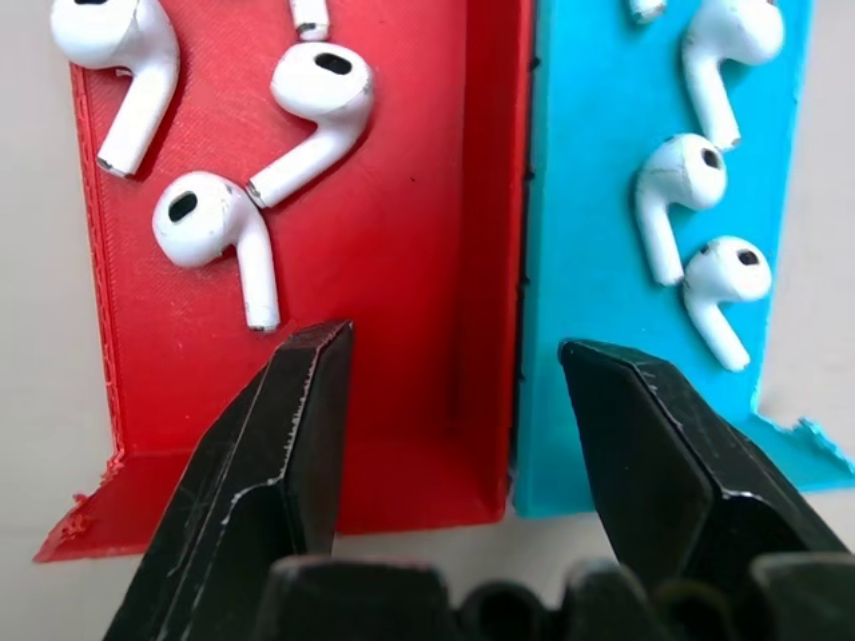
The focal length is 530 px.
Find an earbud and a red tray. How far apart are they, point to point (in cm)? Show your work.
Earbud: at (206, 214), depth ≈ 9.4 cm
Red tray: at (398, 243), depth ≈ 11.5 cm
Difference across the image ≈ 3.4 cm
Depth difference = 11.5 - 9.4 = 2.1 cm
Total distance = √(difference across the image² + depth difference²) = √(3.4² + 2.1²) = 4.0 cm
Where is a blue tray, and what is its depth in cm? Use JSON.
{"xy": [609, 92], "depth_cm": 11.1}
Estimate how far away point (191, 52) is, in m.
0.101
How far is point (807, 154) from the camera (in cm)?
13.5
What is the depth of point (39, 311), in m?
0.105
